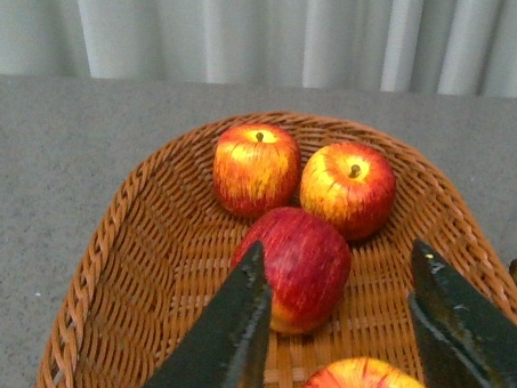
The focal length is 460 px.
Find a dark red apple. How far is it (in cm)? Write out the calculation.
Pixel: (299, 267)
Edge pixels: (265, 215), (329, 316)
Size in the image = sqrt((329 - 265)^2 + (316 - 215)^2) = 120 px
Real size ≈ 6.8 cm
Depth = focal length * real size / size in the image = 460 * 6.8 / 120 = 26.1 cm
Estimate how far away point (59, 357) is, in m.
0.204
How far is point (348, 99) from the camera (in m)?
0.614
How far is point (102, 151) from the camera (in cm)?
47.8
